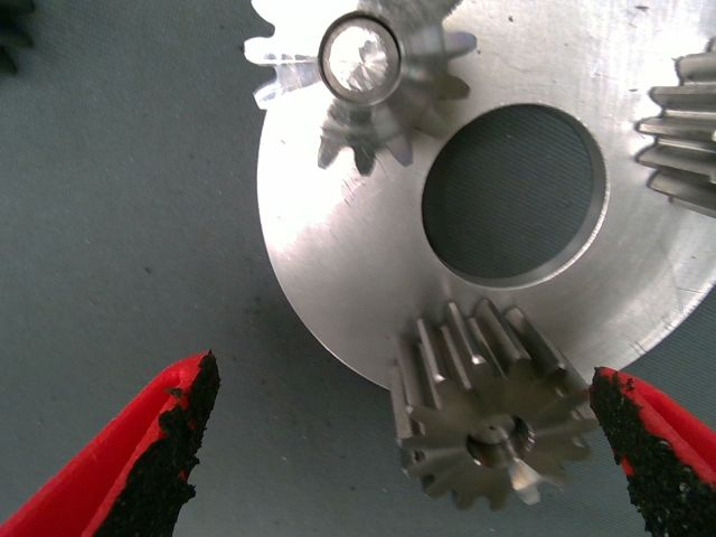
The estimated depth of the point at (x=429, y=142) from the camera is 11.4 centimetres.
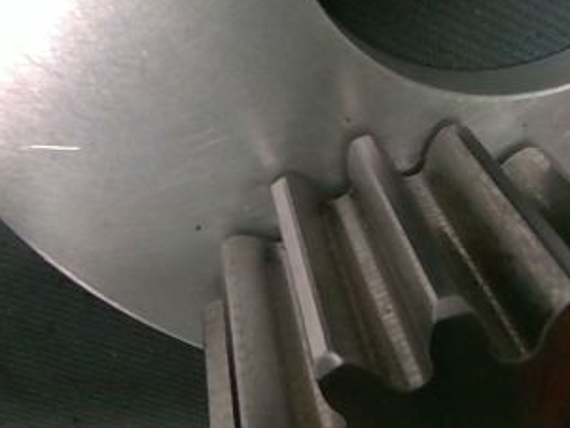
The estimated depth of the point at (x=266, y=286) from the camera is 8.1 centimetres.
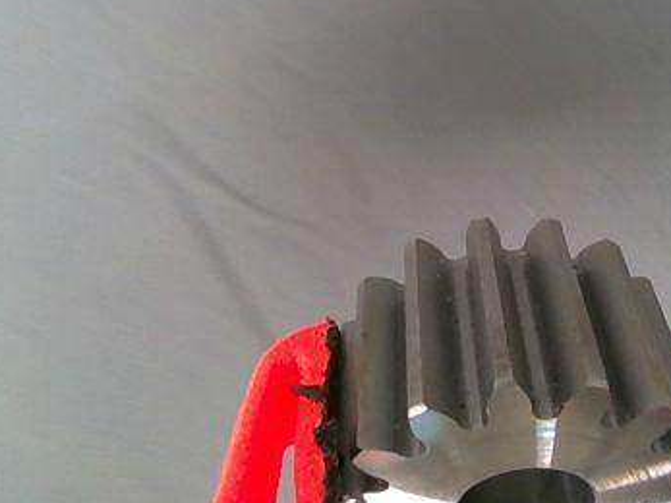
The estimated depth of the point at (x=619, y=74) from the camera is 16.6 centimetres.
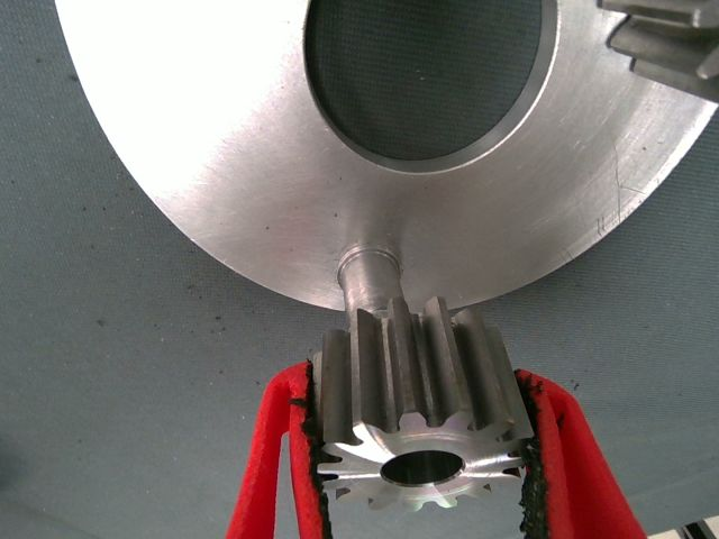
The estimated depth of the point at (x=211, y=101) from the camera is 8.7 centimetres.
